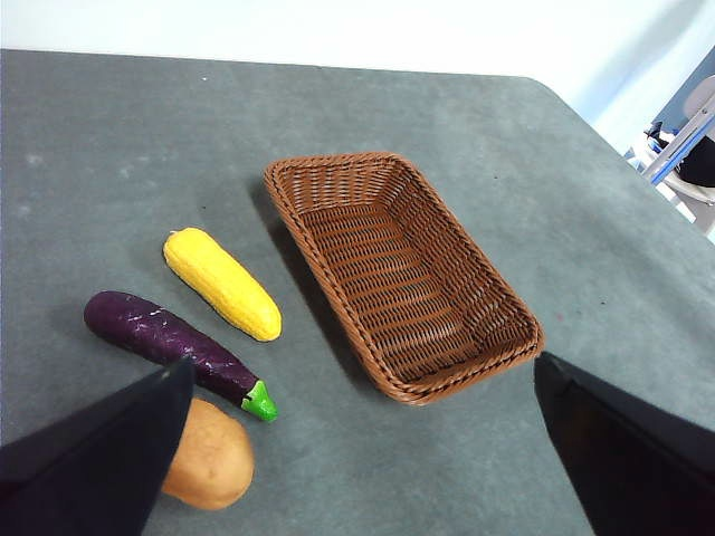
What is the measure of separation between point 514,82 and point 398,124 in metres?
0.410

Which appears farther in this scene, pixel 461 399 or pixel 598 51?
pixel 598 51

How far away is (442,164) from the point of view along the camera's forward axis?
2.495 ft

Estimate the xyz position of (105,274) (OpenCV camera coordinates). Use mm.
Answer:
(-231, 5, 452)

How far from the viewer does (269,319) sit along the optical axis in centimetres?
44.3

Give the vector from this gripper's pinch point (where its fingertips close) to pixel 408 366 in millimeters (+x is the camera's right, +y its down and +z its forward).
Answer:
(41, 68, 355)

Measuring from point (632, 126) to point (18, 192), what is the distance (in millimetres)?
1470

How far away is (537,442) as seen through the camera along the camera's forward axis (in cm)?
48.7

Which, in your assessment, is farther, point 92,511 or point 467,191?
point 467,191

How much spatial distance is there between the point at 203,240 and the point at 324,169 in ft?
0.548

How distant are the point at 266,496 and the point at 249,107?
1.658ft

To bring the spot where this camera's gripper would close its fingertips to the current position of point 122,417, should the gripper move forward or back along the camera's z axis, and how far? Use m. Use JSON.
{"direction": "back", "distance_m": 0.035}

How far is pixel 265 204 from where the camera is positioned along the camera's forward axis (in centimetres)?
58.0

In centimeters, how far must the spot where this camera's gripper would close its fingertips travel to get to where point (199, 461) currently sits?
23.8

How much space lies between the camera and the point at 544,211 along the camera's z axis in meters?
0.767

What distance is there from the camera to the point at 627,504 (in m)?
0.096

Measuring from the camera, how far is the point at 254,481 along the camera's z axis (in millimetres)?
380

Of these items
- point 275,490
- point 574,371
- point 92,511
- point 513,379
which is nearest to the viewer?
point 92,511

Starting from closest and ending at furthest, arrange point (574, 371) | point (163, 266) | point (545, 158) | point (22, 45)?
point (574, 371) < point (163, 266) < point (22, 45) < point (545, 158)

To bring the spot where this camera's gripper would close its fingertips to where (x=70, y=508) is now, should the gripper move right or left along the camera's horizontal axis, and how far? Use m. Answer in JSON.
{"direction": "left", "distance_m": 0.049}

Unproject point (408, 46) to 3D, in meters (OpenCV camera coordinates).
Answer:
(0.073, -0.386, 0.882)

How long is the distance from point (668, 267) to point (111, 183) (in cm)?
77.2

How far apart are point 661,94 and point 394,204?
1.109m

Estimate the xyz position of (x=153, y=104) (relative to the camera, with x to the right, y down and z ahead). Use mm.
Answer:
(-262, -203, 628)

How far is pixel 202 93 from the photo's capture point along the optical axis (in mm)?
675

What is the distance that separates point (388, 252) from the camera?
1.928ft

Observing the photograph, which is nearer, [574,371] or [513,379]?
[574,371]
